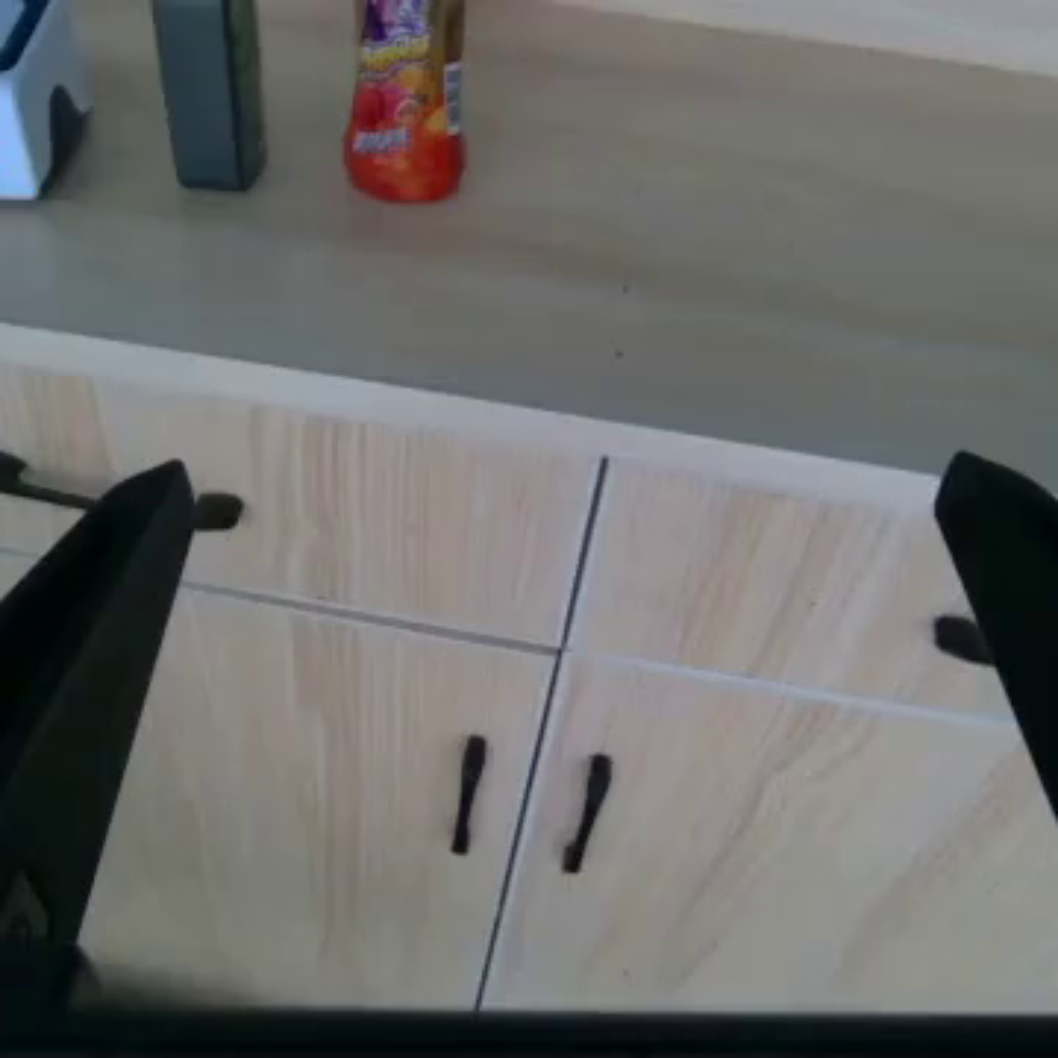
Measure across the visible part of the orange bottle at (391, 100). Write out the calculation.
True size ≈ 5.1 cm
Opposite edges: (354, 100), (460, 102)
Apparent size = √((460 - 354)² + (102 - 100)²) = 106 px
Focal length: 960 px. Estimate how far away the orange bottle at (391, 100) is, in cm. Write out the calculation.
Distance from the camera = focal length × true size / apparent size = 960 × 5.1 / 106 = 46.2 cm
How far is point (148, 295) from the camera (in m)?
0.421
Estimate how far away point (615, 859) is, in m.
0.645
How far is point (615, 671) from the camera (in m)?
0.488
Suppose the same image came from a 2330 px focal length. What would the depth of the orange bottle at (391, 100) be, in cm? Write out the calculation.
Distance from the camera = focal length × true size / apparent size = 2330 × 5.1 / 106 = 112.1 cm
